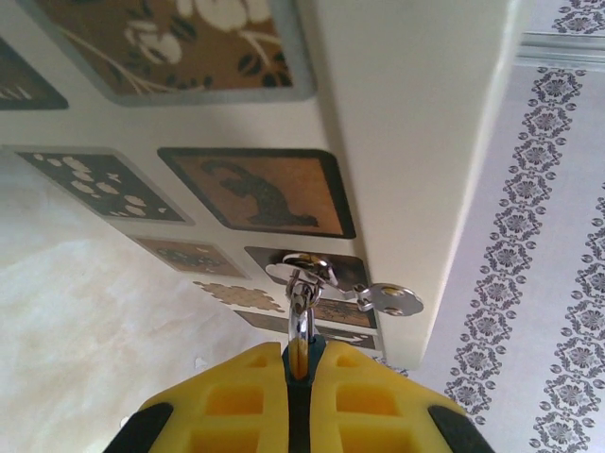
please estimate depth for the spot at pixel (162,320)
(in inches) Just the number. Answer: 7.1
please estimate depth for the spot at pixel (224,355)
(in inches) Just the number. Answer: 9.7
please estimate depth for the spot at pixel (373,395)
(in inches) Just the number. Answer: 2.8
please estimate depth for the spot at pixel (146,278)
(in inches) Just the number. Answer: 6.4
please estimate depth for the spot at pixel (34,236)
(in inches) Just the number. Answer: 4.5
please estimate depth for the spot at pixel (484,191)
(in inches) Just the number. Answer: 25.4
